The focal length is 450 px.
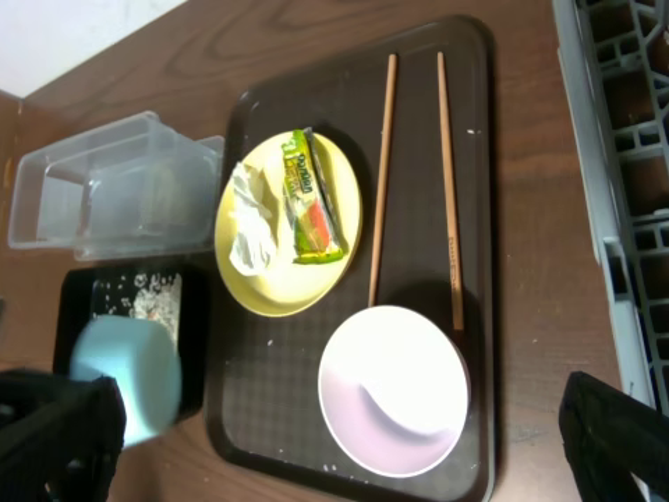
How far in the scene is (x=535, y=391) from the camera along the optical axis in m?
0.31

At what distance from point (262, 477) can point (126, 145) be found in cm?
41.6

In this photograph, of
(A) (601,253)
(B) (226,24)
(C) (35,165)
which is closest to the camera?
(A) (601,253)

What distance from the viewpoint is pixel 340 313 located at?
411 mm

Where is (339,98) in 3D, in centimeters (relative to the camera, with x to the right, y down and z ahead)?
(0.5, -15.2, 45.0)

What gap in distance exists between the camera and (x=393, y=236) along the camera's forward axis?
392 millimetres

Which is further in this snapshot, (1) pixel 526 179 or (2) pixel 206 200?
(2) pixel 206 200

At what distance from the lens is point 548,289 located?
1.048 ft

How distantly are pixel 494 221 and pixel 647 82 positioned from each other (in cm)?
13.1

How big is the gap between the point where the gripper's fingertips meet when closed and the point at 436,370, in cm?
26.4

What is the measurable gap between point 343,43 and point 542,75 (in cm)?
20.6

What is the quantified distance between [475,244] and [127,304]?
1.531 ft

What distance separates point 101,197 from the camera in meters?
0.68

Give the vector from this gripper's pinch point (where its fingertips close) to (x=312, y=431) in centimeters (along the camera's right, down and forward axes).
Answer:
(-1.9, 12.9, 31.4)

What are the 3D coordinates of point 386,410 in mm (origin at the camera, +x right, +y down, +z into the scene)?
(42, 129, 367)

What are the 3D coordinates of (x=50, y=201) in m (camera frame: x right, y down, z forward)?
(-0.409, -0.071, 0.647)

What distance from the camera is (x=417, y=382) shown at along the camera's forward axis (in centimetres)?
35.4

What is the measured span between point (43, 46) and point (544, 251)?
852mm

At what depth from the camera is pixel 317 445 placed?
0.40 meters

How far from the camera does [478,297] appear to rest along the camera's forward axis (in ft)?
1.12

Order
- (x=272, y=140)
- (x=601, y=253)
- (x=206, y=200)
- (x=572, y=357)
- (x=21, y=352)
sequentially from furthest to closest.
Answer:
(x=21, y=352) > (x=206, y=200) > (x=272, y=140) > (x=572, y=357) > (x=601, y=253)

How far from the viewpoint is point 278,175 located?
47.3 centimetres

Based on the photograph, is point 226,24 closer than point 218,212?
No

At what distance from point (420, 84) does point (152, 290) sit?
0.41 m

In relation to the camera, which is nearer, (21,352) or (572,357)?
(572,357)

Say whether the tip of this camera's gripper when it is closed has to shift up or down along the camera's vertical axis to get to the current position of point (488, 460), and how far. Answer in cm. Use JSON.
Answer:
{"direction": "down", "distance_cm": 11.4}

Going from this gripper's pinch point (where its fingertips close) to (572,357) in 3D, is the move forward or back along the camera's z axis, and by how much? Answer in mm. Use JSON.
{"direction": "forward", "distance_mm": 210}
